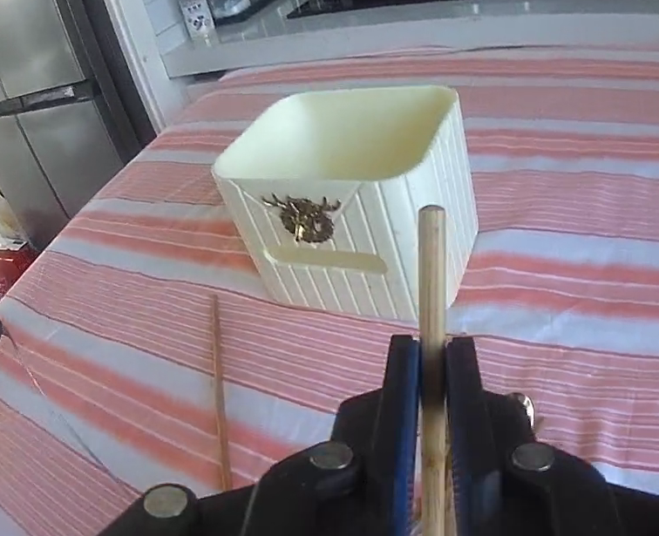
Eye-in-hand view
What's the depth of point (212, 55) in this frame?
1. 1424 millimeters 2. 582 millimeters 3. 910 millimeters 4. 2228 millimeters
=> 3.
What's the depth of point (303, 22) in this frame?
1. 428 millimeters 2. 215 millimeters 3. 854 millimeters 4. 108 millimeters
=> 3.
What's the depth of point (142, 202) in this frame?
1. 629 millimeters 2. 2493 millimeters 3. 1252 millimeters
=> 1.
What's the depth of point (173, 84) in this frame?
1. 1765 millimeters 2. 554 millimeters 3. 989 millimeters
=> 3.
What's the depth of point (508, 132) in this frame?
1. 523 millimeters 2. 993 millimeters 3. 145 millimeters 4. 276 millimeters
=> 1.
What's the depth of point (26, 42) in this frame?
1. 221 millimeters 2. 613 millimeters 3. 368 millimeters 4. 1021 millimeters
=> 4.
